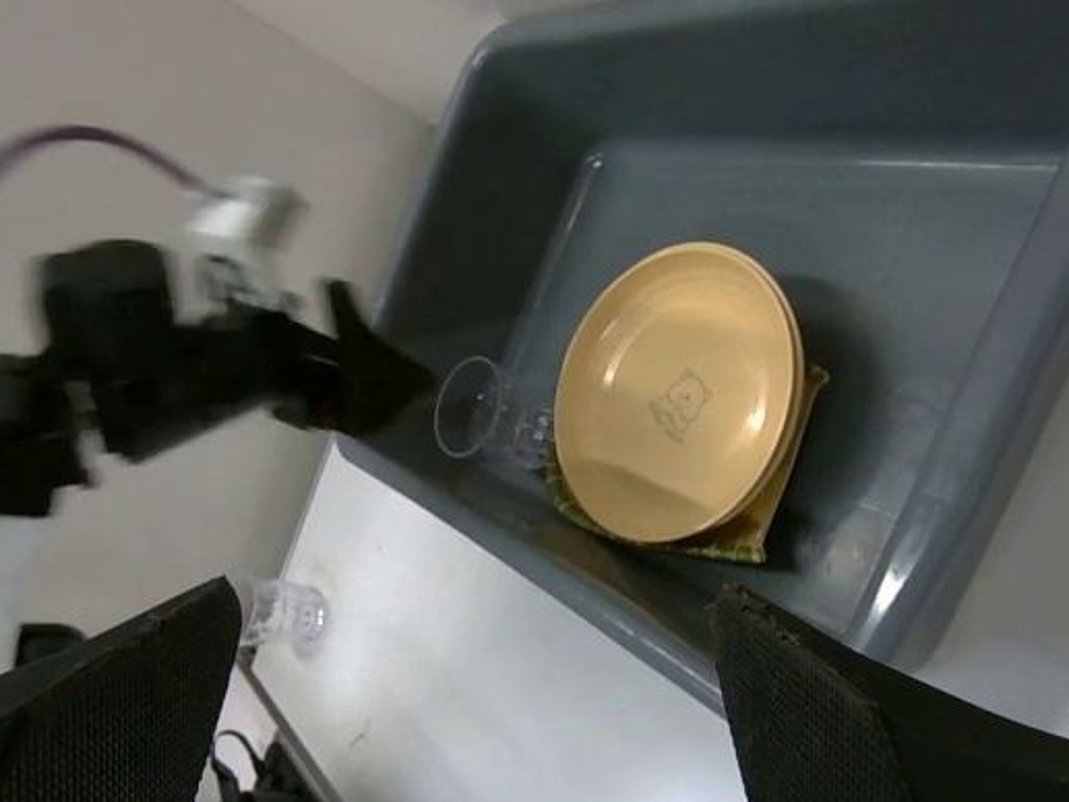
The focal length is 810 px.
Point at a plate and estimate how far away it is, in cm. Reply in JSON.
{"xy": [683, 371], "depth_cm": 55.7}
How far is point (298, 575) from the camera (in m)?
0.997
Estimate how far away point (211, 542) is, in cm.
102.6
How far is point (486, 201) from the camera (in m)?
0.704
